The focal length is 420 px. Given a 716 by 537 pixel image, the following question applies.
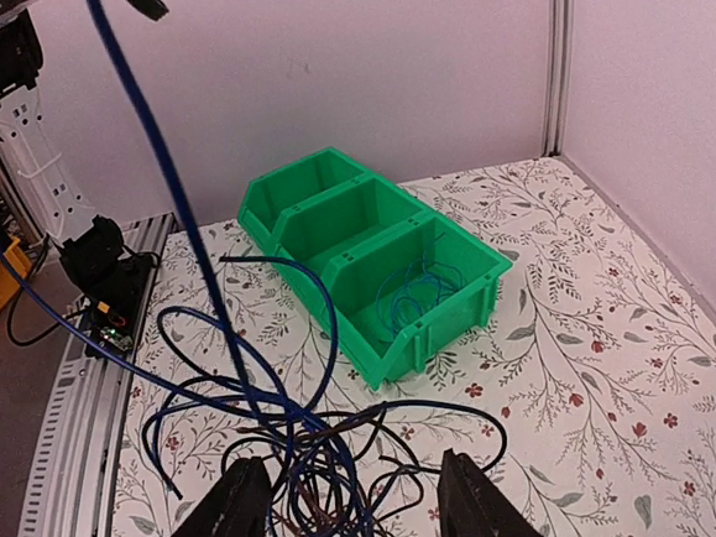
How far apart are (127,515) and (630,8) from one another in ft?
2.821

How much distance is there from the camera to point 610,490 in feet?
0.957

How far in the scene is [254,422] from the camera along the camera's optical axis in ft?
1.310

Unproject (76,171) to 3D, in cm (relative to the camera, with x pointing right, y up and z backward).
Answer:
(-50.9, 17.4, -63.0)

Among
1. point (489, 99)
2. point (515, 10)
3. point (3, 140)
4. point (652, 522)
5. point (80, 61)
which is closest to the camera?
point (652, 522)

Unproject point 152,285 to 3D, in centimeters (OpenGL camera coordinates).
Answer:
(-30.5, -2.6, -57.7)

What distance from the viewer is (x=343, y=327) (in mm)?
424

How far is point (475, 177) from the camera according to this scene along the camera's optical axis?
672mm

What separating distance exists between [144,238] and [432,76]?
0.567m

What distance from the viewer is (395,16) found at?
0.563 meters

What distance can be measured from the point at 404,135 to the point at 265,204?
0.272 m

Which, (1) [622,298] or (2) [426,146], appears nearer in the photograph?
(1) [622,298]

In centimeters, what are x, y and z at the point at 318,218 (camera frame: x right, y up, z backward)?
(-5.1, 6.4, -53.8)

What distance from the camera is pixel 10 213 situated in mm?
621

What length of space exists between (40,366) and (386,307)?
0.497 m

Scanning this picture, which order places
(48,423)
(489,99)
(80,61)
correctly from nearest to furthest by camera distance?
(48,423) → (80,61) → (489,99)

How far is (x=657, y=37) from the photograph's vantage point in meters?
0.399

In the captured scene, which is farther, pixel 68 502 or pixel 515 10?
pixel 515 10

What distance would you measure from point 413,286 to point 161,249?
0.417 m

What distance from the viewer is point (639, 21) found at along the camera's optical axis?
0.416 meters

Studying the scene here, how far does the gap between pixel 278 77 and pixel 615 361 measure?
1.972ft

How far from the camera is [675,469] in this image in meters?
0.286

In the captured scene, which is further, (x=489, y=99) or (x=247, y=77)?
(x=489, y=99)
